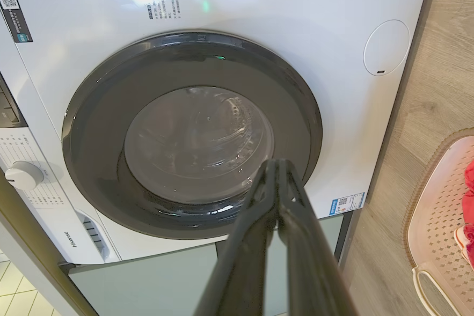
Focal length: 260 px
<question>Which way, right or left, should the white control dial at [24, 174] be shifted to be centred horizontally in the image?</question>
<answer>Right</answer>
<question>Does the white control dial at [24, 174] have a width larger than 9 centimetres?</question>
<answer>No</answer>
